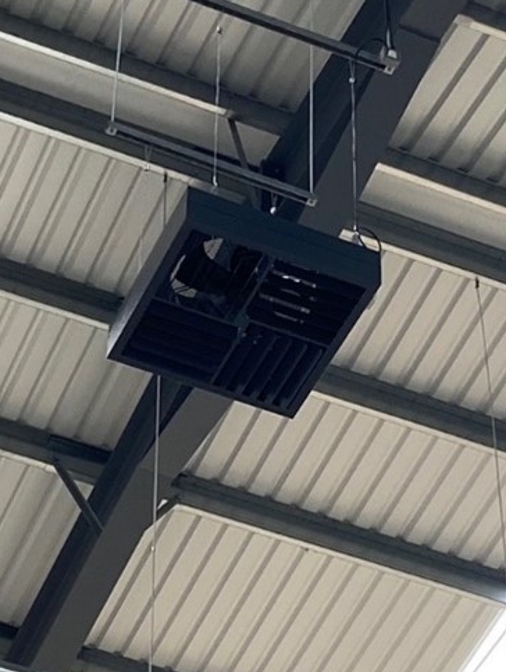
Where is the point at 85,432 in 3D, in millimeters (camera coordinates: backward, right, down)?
(-14422, -1364, 787)

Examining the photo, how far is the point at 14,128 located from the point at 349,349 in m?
3.26

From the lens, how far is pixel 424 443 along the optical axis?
14.6m

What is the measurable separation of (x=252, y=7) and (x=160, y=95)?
0.91 metres

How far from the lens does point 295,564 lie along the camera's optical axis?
1504cm

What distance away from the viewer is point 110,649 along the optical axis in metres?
15.4

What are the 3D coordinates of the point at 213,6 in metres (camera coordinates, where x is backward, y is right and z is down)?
(-10.12, -0.23, -1.88)

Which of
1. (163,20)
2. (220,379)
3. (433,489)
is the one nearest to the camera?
(220,379)

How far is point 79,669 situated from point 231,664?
1.35m

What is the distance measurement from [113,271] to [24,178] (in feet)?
3.50

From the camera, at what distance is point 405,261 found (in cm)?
1367

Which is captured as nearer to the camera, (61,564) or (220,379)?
(220,379)

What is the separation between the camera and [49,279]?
13.6m

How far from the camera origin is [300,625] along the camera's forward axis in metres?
15.4

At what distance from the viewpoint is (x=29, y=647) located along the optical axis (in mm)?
14641

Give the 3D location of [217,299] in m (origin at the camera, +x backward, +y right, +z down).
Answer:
(-9.62, -0.19, -0.20)

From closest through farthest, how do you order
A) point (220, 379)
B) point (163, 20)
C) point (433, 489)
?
1. point (220, 379)
2. point (163, 20)
3. point (433, 489)

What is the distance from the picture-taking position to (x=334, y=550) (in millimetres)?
14875

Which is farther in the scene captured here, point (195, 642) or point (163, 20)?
point (195, 642)

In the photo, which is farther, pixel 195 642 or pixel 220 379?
pixel 195 642

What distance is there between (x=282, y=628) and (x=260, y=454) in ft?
5.78

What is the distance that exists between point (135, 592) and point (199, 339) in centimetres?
564

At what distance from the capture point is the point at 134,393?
558 inches
